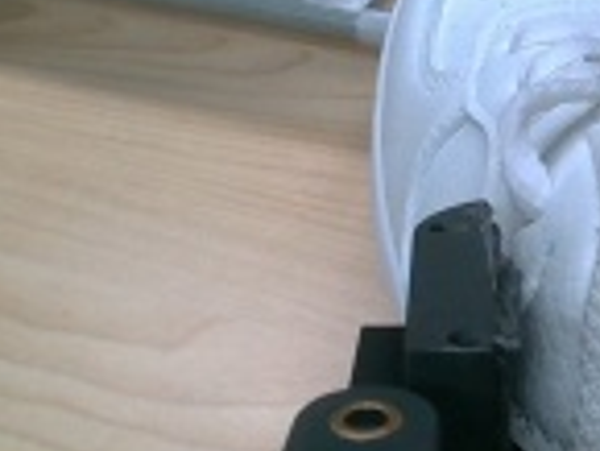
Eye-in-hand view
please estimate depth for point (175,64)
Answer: 12.7 inches
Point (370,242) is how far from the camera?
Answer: 10.3 inches
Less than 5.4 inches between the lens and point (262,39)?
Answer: no
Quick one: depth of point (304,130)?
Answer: 11.4 inches
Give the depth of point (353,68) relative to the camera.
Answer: 11.7 inches
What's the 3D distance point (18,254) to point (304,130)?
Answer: 3.8 inches
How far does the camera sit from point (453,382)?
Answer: 3.1 inches
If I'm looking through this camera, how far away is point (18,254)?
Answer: 11.8 inches
